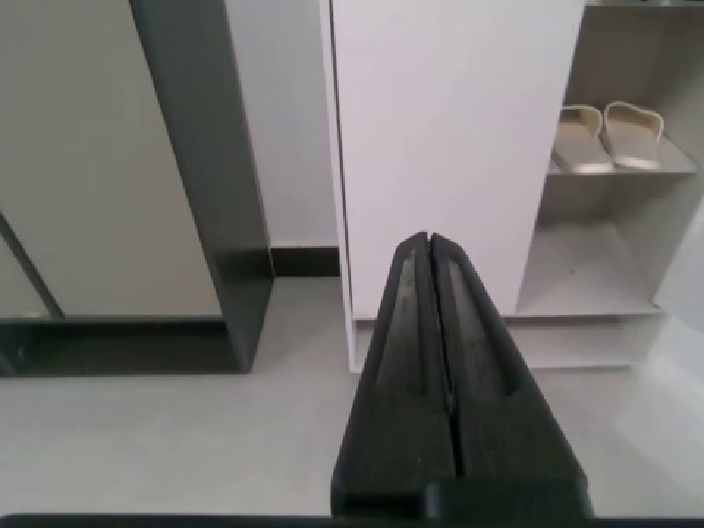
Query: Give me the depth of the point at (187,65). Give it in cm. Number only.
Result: 59.4
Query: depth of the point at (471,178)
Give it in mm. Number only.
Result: 586
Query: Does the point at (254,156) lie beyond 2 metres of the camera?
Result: nope
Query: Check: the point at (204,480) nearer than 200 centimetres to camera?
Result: yep
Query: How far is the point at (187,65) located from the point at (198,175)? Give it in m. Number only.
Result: 0.129
